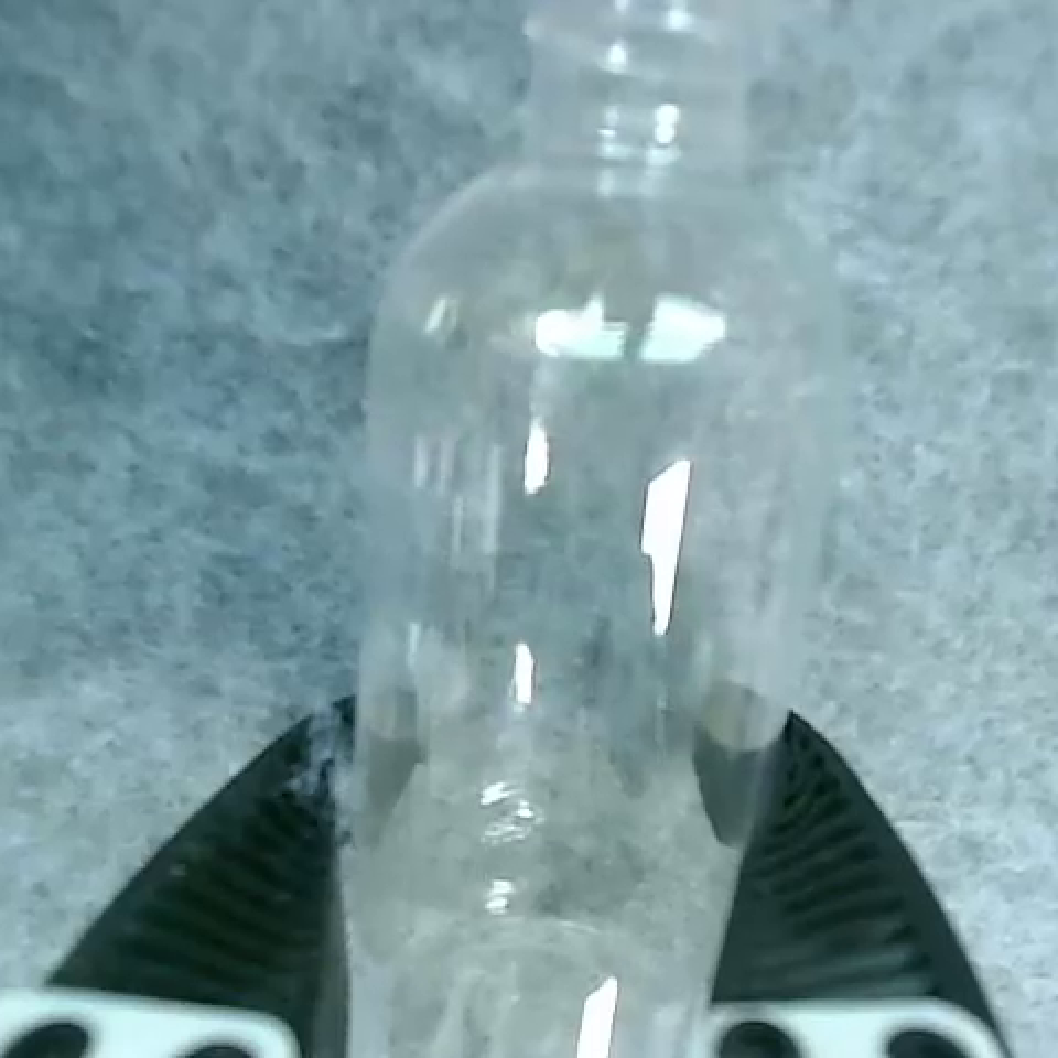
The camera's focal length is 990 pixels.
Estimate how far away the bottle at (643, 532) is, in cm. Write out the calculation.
Physical span ~ 5.0 cm
Endpoints: (371, 518), (818, 542)
Span in pixels = sqrt((818 - 371)**2 + (542 - 518)**2) = 448 px
Depth = focal length * physical span / span in pixels = 990 * 5.0 / 448 = 11.0 cm
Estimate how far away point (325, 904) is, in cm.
9.1
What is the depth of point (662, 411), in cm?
10.2
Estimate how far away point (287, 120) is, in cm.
9.9
